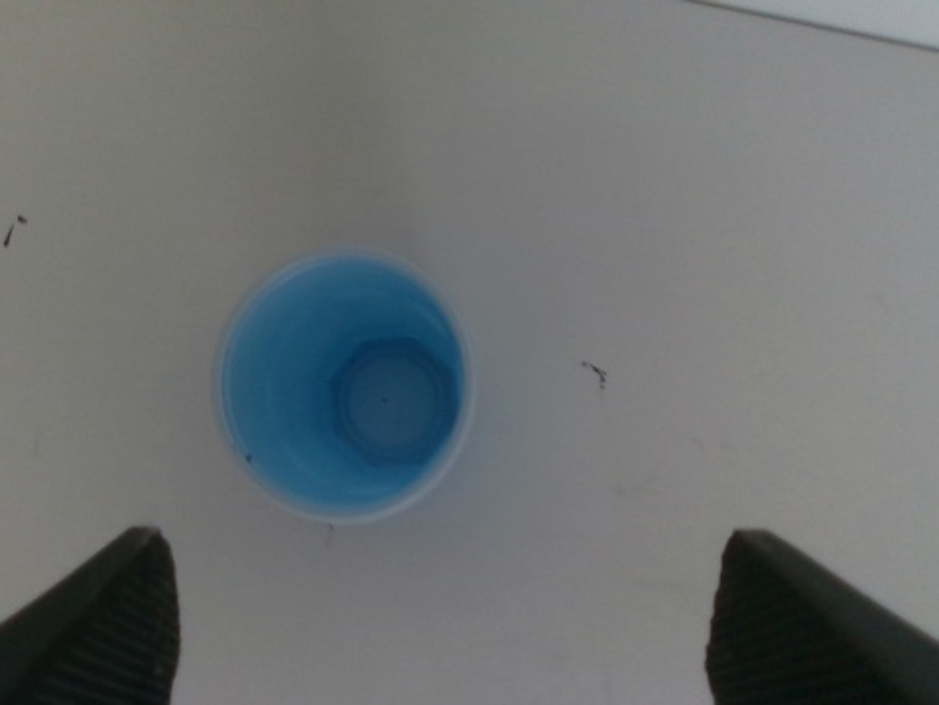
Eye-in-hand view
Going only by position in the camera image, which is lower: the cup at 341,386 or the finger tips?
the finger tips

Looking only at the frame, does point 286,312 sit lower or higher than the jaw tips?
higher

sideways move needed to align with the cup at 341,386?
1 in to the left

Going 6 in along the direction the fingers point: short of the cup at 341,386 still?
yes

